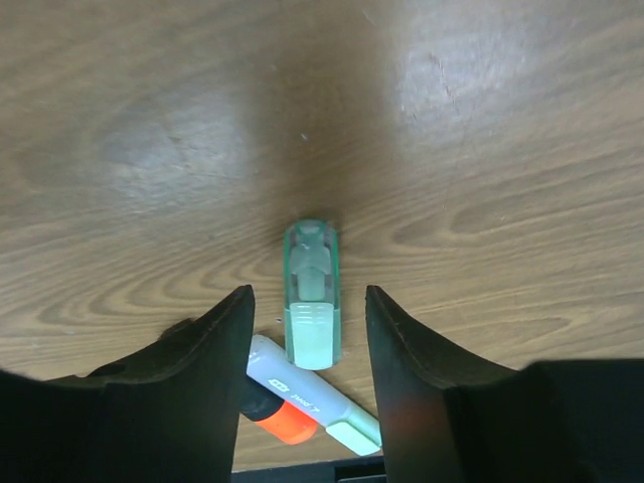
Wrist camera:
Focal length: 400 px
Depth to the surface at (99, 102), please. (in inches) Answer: 5.2 inches
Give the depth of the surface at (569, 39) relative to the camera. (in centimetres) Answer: 12.0 centimetres
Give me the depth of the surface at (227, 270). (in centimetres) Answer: 17.7 centimetres
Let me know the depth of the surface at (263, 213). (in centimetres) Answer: 15.9 centimetres
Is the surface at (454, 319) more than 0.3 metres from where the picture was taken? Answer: no
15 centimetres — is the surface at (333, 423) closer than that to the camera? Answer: no
